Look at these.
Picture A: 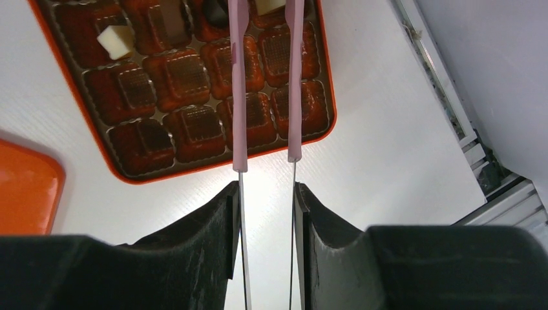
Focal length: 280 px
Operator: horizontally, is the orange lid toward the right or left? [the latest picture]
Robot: Left
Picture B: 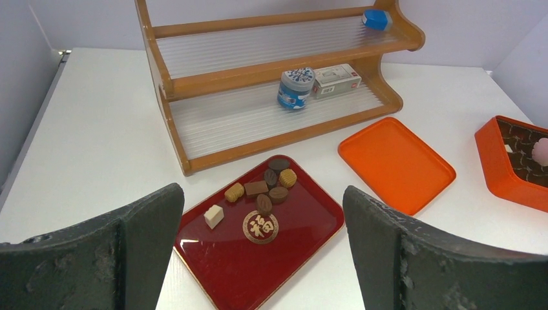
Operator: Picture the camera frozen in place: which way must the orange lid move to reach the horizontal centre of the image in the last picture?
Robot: Left
